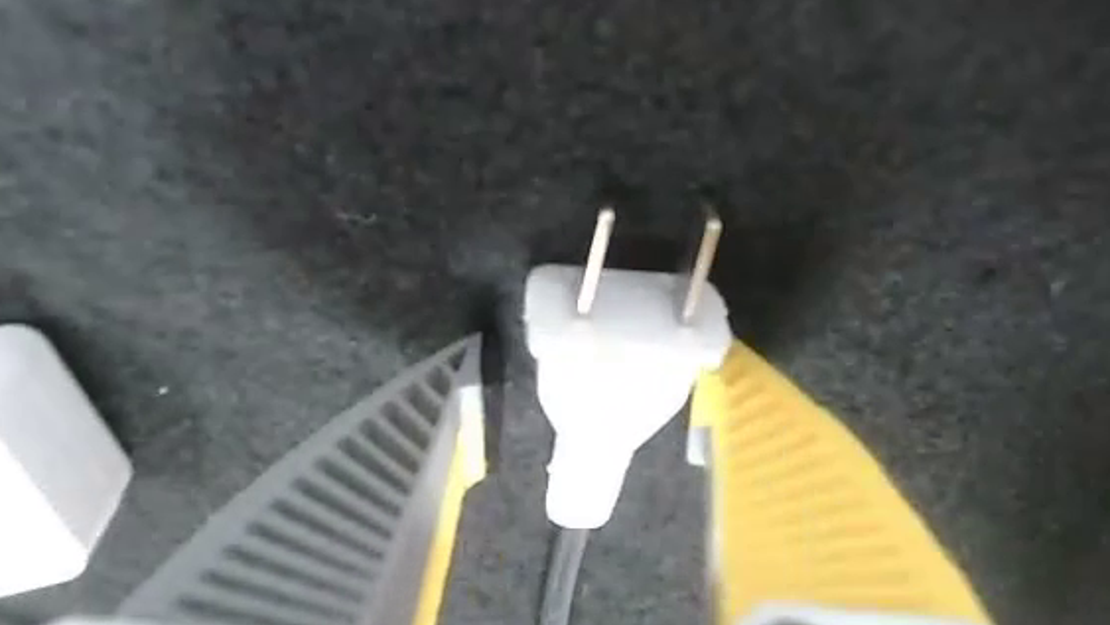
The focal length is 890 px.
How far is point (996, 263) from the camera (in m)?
0.130
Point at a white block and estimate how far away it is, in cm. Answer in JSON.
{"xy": [0, 474], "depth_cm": 12.6}
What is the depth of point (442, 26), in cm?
11.0
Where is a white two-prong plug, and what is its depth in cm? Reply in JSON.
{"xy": [622, 355], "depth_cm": 11.7}
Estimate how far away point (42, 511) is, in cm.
13.1
